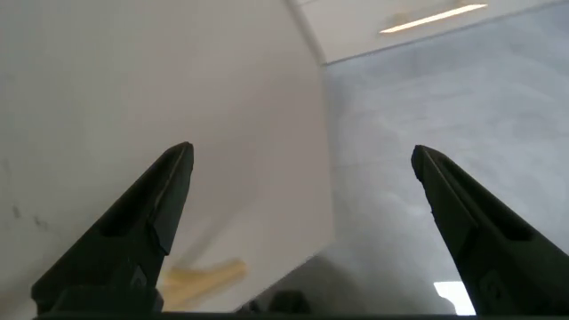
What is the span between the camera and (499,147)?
0.641 metres

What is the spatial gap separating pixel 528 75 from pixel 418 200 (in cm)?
37.1

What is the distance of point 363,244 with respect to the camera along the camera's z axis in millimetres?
692

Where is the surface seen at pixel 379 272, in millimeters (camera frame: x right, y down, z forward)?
(224, 267, 678)

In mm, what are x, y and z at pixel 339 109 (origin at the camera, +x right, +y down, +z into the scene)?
(147, -128, 768)

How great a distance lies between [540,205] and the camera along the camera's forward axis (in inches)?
23.70

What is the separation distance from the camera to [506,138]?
2.099ft

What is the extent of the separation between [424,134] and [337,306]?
0.461m

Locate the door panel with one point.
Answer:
(133,106)

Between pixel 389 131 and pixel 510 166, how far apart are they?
0.263 m

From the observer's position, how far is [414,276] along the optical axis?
657 mm

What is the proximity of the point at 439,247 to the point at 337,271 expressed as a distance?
236mm

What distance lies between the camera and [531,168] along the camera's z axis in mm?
617

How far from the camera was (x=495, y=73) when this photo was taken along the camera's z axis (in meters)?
0.668

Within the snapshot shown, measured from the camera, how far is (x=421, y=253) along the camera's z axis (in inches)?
25.67
